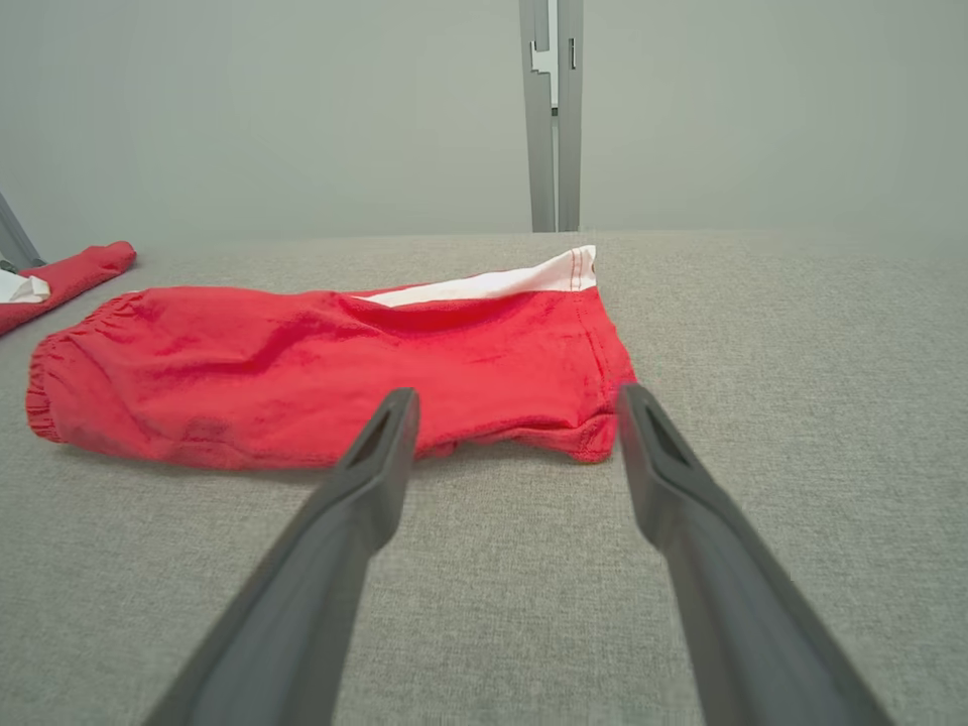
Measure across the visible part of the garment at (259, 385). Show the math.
Physical size ~ 32.3 cm
Edge pixels: (27, 408), (626, 350)
Apparent size = sqrt((626 - 27)**2 + (408 - 350)**2) = 602 px
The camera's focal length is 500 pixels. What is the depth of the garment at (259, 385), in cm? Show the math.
Distance = focal length * physical size / apparent size = 500 * 32.3 / 602 = 26.8 cm
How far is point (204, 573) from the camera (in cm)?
21.2
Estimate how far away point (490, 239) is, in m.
0.475
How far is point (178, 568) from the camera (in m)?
0.215
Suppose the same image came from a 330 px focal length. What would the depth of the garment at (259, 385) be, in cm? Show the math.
Distance = focal length * physical size / apparent size = 330 * 32.3 / 602 = 17.7 cm
